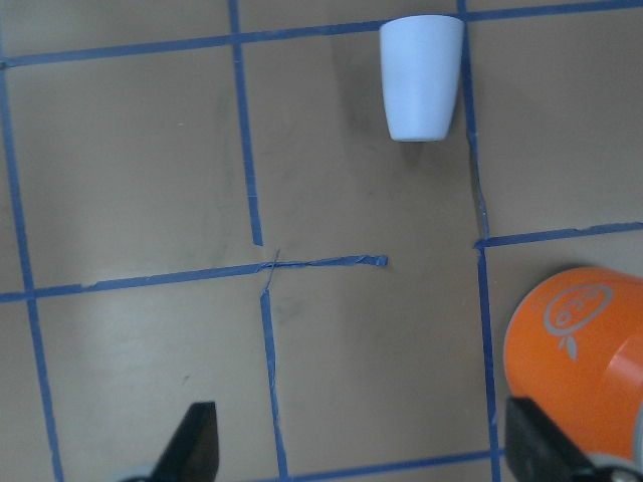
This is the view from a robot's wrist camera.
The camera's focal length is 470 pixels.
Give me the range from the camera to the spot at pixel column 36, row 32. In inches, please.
Approximately 18.5in.

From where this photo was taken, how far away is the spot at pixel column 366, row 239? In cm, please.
Approximately 50.0cm.

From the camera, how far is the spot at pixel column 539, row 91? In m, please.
Approximately 0.496m.

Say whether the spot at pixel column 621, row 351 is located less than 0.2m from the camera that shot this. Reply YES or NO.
NO.

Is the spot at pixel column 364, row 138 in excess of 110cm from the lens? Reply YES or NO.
NO.

